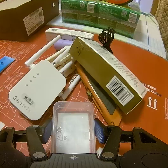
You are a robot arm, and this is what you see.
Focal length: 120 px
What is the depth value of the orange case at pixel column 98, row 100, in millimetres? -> approx. 181 millimetres
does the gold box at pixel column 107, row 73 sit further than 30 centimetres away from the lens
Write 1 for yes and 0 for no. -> 0
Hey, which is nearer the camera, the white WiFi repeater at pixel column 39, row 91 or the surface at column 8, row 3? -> the white WiFi repeater at pixel column 39, row 91
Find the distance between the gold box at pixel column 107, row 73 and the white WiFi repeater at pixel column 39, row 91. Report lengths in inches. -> approx. 3.9 inches
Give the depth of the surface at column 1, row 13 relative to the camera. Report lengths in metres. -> approx. 0.239 metres
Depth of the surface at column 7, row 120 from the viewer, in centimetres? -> approx. 16.5 centimetres
